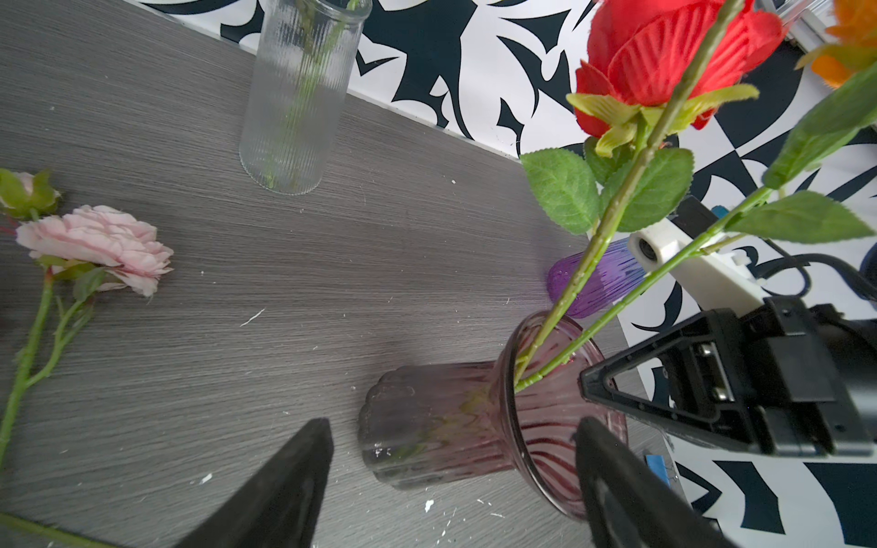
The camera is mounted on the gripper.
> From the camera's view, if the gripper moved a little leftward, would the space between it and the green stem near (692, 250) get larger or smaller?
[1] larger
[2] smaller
1
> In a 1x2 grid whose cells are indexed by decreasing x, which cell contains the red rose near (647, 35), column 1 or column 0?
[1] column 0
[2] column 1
1
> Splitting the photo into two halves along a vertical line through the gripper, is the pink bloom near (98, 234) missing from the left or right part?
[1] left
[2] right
2
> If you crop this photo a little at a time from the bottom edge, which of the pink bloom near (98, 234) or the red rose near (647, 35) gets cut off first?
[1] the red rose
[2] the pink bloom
2
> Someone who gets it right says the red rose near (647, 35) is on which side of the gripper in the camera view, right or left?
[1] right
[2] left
1
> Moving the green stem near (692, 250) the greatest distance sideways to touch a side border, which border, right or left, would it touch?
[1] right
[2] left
2
